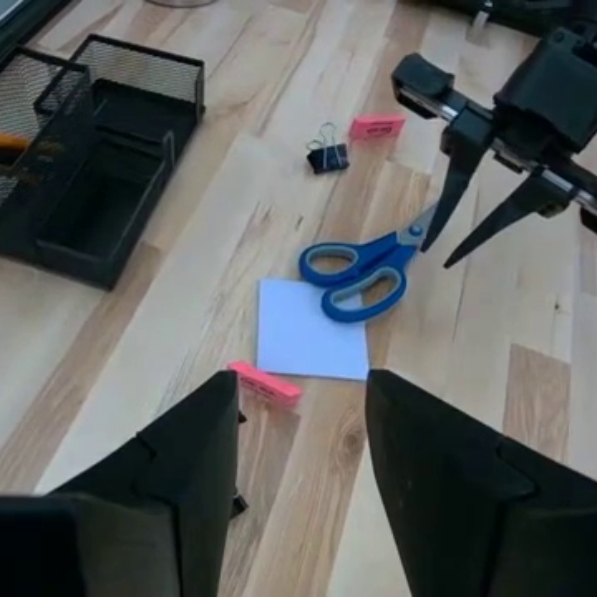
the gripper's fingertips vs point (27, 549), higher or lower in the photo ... higher
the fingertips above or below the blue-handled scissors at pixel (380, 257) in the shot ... below
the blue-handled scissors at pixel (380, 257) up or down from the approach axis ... down
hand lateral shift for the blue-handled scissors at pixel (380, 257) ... right: 83 mm
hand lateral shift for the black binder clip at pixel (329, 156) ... right: 51 mm
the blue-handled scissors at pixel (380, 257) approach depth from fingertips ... 303 mm
